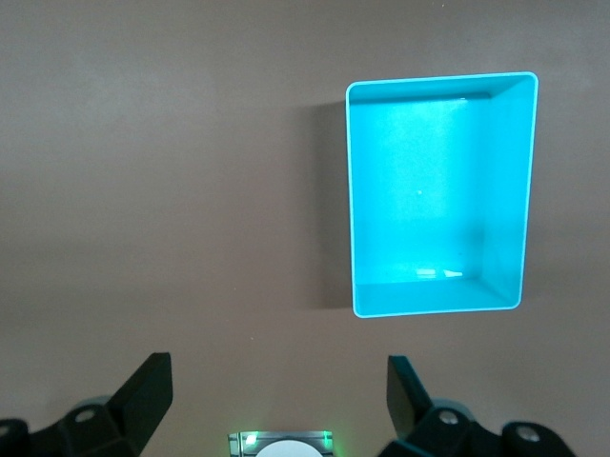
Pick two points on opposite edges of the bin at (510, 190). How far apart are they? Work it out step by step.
True span ≈ 32.5 cm
Opposite edges: (441, 78), (449, 312)
Apparent span = √((449 - 441)² + (312 - 78)²) = 234 px
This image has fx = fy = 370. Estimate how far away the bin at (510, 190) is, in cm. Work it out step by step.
Depth = focal length × true span / apparent span = 370 × 32.5 / 234 = 51.4 cm
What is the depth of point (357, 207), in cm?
59.7
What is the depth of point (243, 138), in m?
0.571
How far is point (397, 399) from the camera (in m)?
0.130
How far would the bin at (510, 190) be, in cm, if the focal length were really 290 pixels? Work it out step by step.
Depth = focal length × true span / apparent span = 290 × 32.5 / 234 = 40.3 cm
